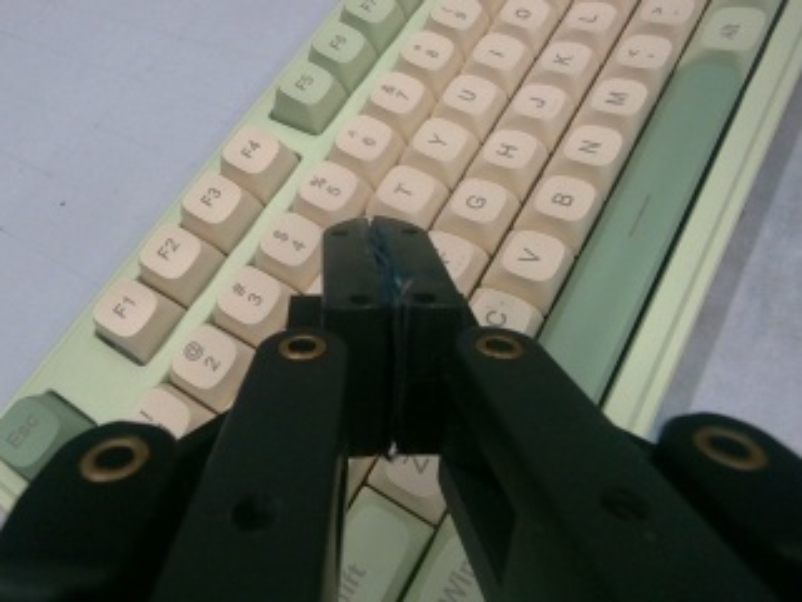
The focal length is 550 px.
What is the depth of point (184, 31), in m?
0.259
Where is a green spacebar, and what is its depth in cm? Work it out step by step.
Position in the image: (597, 309)
Endpoints: (609, 204), (672, 235)
Size in the image = √((672 - 609)² + (235 - 204)²) = 70 px
Real size ≈ 1.6 cm
Distance from the camera = focal length · real size / size in the image = 550 · 1.6 / 70 = 12.6 cm
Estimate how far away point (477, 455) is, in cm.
7.5
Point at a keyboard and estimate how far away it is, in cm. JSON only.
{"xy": [550, 129], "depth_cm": 15.0}
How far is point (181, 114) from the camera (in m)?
0.231
